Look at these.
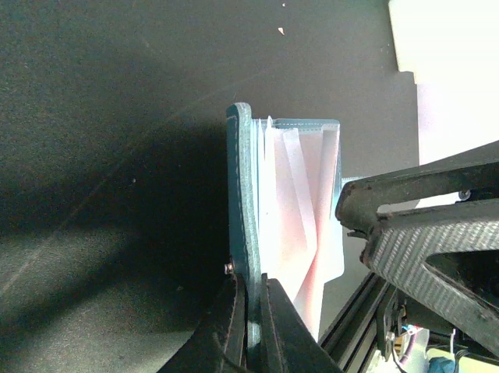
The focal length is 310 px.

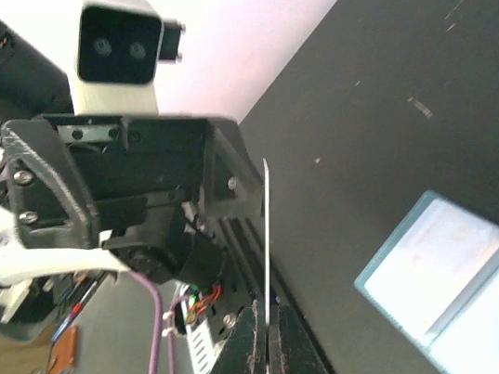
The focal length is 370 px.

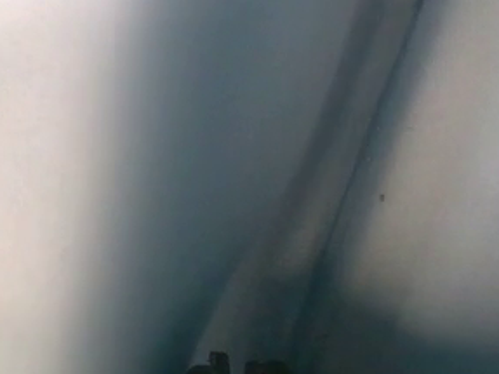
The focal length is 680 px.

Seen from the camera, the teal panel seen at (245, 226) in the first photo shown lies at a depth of 8.6 cm.
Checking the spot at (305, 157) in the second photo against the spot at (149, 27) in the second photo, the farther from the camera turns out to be the spot at (305, 157) in the second photo.
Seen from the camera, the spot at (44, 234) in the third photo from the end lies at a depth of 8.7 cm.
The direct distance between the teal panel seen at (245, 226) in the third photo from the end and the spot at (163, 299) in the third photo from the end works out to 5.7 cm.
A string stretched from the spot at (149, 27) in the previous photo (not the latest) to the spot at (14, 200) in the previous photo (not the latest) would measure 11.1 cm.
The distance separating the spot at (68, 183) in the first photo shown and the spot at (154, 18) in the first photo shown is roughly 7.0 cm.
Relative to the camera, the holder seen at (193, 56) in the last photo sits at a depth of 6.8 cm.
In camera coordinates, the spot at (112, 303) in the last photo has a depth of 7.7 cm.
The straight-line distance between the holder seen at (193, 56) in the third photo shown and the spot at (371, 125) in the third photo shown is 2.7 cm.
